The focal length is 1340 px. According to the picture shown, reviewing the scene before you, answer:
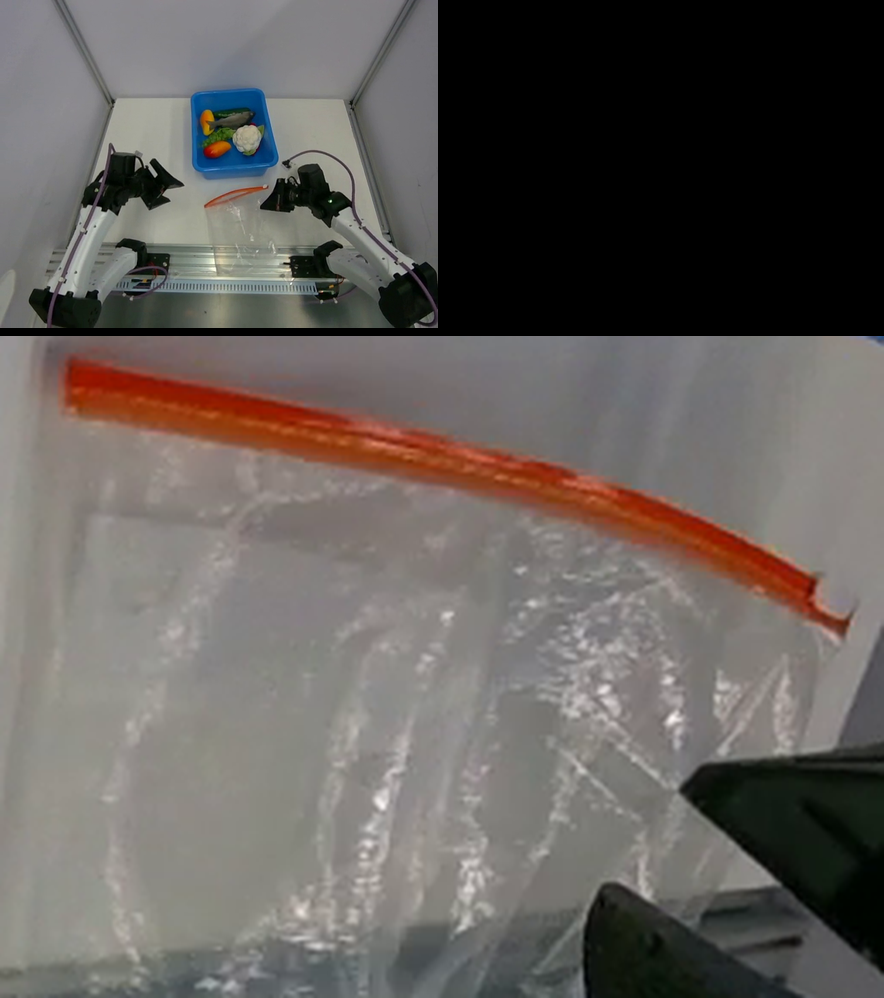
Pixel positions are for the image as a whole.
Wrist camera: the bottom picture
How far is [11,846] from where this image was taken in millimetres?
345

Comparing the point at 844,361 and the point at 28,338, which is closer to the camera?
the point at 28,338

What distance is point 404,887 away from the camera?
19.65 inches

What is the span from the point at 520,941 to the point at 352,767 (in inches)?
6.44

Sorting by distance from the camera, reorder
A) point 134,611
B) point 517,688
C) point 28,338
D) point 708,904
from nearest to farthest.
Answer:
point 28,338, point 134,611, point 517,688, point 708,904

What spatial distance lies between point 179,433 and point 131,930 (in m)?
0.15

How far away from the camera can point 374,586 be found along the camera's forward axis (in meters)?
0.42

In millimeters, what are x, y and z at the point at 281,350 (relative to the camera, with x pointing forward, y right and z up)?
(359, -44, 85)

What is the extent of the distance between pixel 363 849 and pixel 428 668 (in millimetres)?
68

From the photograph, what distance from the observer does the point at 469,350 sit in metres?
0.42

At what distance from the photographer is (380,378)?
0.39 m

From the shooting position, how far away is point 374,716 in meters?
0.45

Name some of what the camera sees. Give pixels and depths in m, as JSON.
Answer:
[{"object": "crinkled zip-top bag", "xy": [352, 805], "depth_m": 0.458}]

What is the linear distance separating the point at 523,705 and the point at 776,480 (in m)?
0.19

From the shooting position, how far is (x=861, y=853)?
0.42 meters

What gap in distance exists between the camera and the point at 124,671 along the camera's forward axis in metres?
0.35

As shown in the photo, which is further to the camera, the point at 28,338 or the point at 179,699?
the point at 179,699

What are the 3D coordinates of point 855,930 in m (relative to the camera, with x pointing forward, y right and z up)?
(0.425, 0.125, -0.081)
